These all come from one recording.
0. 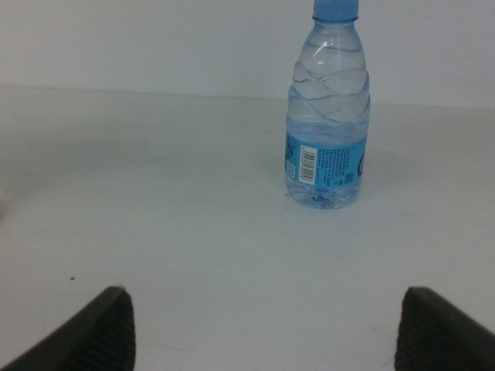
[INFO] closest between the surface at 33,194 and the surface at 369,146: surface at 33,194
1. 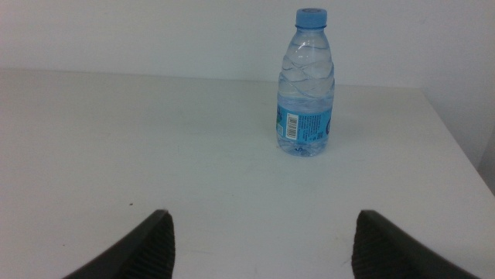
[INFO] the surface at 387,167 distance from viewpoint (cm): 40
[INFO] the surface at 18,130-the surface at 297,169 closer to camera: surface at 297,169
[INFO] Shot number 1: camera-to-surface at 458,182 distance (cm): 38
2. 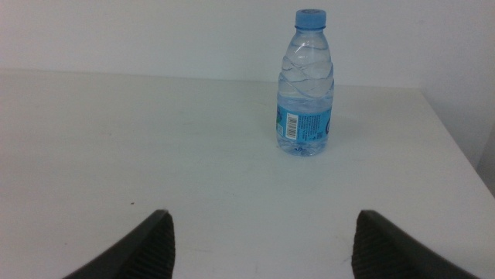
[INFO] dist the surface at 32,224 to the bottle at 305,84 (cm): 30
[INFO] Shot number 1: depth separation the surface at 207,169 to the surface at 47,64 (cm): 29
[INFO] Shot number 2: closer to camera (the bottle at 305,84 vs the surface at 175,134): bottle at 305,84
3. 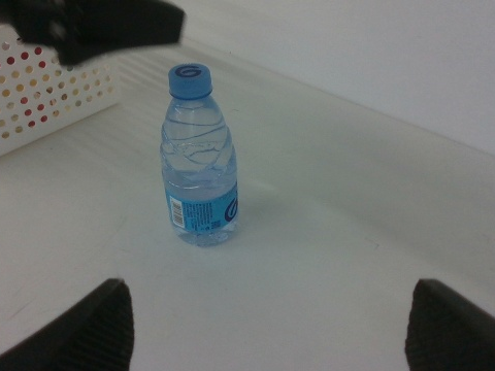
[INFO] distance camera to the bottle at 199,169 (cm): 38
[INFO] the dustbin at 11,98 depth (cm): 51
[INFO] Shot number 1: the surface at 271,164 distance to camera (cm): 41
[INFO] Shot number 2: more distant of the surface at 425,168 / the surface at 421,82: surface at 421,82
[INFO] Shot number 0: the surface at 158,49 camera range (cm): 63
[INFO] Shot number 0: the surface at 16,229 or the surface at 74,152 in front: surface at 16,229
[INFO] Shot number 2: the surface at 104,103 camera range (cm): 57
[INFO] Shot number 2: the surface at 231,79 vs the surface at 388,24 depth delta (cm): 9
